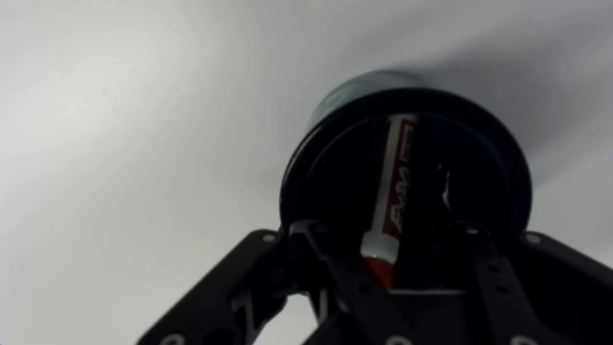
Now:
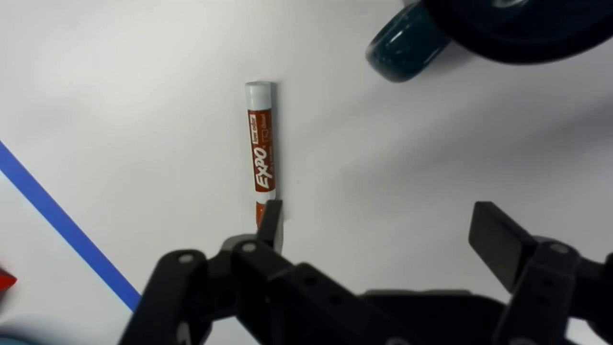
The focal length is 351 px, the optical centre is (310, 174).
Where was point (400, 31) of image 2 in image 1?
hidden
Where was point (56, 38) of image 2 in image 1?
out of view
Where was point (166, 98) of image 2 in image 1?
[95, 250]
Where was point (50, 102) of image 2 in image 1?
out of view
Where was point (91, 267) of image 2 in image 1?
out of view
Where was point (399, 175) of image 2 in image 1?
hidden
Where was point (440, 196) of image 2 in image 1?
hidden
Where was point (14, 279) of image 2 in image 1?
out of view
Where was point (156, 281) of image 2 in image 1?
on the gripper
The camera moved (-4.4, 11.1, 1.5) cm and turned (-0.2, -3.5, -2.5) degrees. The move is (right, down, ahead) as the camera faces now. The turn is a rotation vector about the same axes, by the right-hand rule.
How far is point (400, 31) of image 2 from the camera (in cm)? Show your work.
Match in image 1: hidden, so can't triangulate
Depth by eye ~ 16.7 cm
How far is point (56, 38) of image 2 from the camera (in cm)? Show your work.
Match in image 1: out of view, so can't triangulate
Depth by eye ~ 26.3 cm
